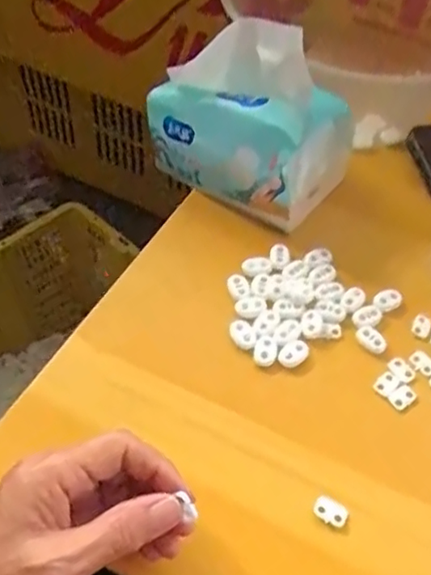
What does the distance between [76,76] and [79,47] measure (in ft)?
0.20

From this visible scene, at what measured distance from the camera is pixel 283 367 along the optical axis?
403 mm

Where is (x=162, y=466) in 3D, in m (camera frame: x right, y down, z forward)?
(-0.026, 0.089, 0.302)

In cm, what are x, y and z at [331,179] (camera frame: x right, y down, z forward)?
(9.4, -8.8, 49.6)

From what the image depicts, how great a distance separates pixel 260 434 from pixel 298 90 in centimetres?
24.7

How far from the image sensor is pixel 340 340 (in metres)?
0.42

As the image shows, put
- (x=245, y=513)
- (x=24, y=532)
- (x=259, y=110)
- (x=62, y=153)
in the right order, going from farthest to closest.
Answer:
(x=62, y=153) → (x=259, y=110) → (x=245, y=513) → (x=24, y=532)

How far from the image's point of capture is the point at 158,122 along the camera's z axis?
49.2 centimetres

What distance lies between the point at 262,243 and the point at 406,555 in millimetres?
235

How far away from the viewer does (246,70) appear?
47.5cm

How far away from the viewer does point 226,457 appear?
1.175ft

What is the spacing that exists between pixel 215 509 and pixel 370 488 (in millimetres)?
96

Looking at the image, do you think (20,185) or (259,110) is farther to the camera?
(20,185)

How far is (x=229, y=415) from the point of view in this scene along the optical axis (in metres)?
0.38

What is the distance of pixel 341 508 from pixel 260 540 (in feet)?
0.17

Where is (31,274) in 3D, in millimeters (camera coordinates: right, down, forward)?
(-261, -18, 884)

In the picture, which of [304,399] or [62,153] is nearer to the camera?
[304,399]

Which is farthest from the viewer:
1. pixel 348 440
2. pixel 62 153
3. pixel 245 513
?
pixel 62 153

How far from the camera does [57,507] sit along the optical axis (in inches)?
11.10

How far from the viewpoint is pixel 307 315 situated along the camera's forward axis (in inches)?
16.69

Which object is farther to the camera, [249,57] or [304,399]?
[249,57]

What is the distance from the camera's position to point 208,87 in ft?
1.60

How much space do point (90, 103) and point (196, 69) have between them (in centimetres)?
58.2
